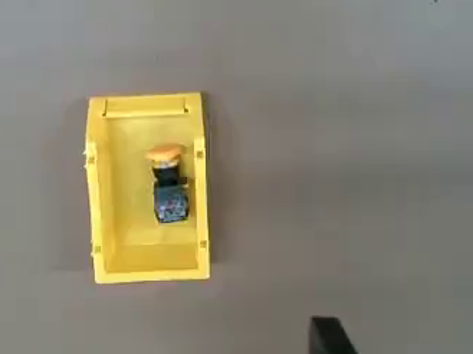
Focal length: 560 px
camera fixed. does the yellow box seen at (99, 202) move left or right to get centred horizontally?
=> right
Does the yellow box seen at (99, 202) have a width smaller than 8.4 inches? True or false?
=> true
Keeping the camera still, which direction would the yellow-orange cap seen at (164, 153) have to move to be centred left-to-right in the image? Answer left or right.
=> right
